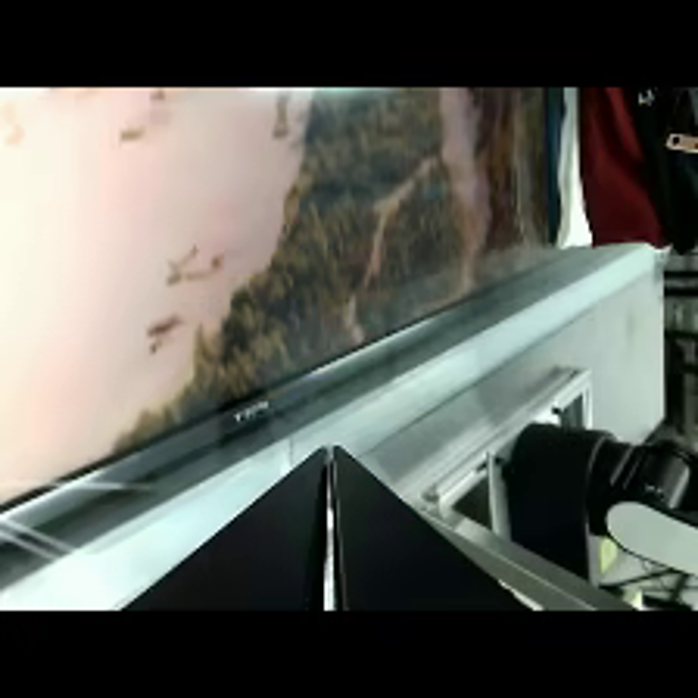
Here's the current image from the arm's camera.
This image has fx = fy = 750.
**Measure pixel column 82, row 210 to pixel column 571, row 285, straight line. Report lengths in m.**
0.578 meters

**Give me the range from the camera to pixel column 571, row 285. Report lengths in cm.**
78.7 centimeters

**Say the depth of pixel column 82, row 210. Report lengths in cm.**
34.4 centimeters

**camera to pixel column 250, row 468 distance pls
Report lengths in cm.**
43.9 centimeters

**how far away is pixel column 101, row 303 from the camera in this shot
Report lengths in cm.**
35.6 centimeters

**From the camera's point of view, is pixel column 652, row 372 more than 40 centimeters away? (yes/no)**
Yes

